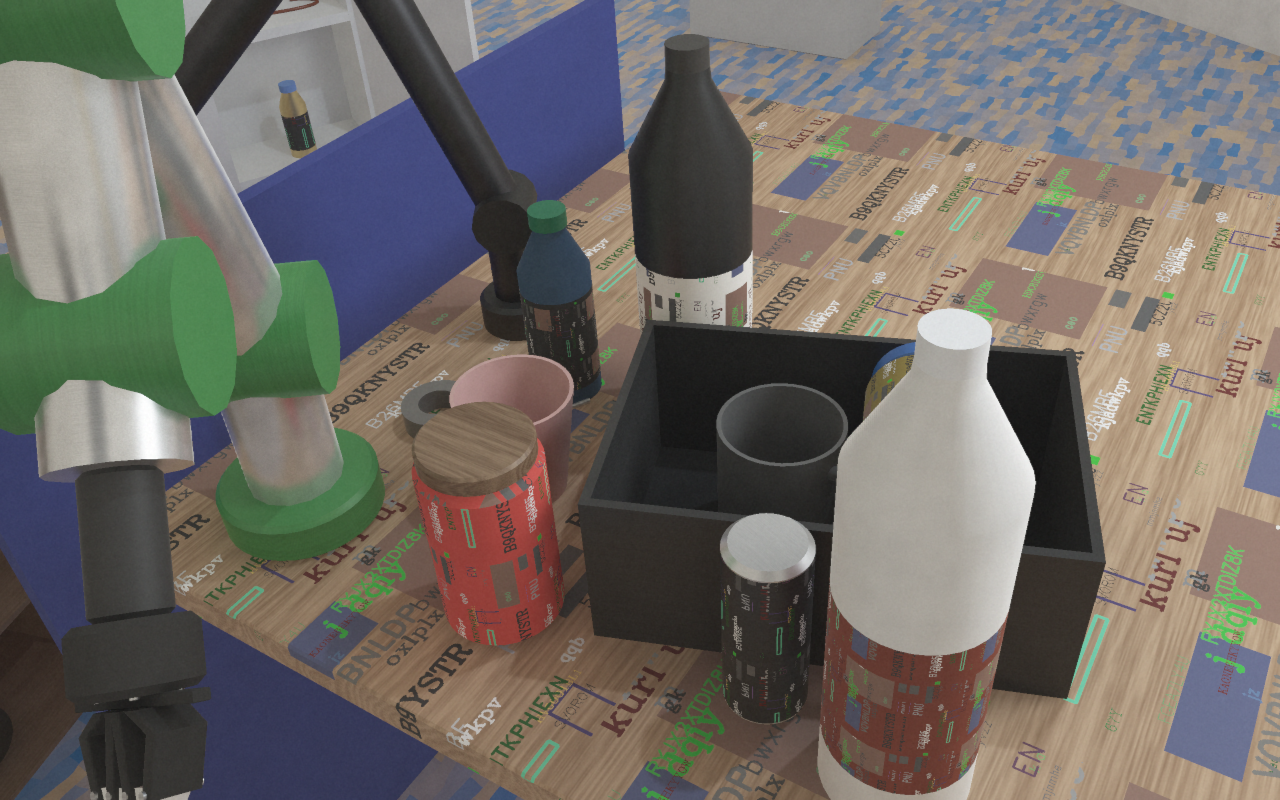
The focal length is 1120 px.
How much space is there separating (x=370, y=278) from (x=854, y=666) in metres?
0.829

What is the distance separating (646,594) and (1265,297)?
67.3cm

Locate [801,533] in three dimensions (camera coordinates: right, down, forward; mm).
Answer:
(90, 74, 622)

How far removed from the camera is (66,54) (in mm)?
479

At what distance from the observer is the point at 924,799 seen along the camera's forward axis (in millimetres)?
599

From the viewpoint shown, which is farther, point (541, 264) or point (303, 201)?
point (303, 201)

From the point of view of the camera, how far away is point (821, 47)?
144.17 inches

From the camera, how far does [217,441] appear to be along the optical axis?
1108mm

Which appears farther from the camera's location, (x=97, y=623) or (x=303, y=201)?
(x=303, y=201)

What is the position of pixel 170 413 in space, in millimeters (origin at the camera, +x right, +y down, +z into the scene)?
(-231, 7, 549)

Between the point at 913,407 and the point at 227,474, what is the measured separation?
56.8cm

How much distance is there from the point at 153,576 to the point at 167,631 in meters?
0.029

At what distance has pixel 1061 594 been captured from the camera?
2.073ft

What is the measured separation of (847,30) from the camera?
3580 millimetres

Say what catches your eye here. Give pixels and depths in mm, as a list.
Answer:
- mug (780, 438): 815 mm
- bottle (692, 198): 759 mm

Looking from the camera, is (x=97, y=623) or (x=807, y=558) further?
(x=807, y=558)

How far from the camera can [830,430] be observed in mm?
782

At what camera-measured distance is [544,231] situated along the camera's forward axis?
856 millimetres
